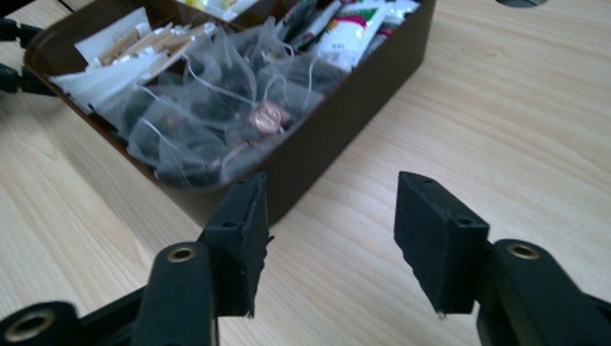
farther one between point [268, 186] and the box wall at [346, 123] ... The box wall at [346, 123]
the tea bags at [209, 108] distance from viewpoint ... 19.0 centimetres
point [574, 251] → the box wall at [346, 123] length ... 14.6 centimetres
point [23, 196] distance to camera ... 24.8 centimetres
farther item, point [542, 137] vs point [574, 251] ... Point [542, 137]
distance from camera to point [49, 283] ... 20.5 centimetres
